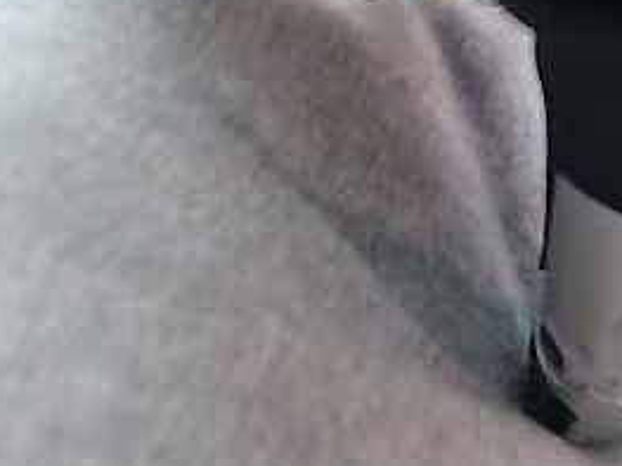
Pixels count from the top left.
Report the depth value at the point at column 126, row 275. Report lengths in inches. Maybe 3.3 in.
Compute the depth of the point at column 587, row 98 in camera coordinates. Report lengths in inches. The camera is 2.4 in from the point at column 587, row 98.
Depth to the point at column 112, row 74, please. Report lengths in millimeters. Its depth is about 92 mm.
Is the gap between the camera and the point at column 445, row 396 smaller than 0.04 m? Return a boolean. false
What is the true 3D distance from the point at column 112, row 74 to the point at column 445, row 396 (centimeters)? Just about 5.8 cm.
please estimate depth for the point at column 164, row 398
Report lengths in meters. Depth: 0.077 m.
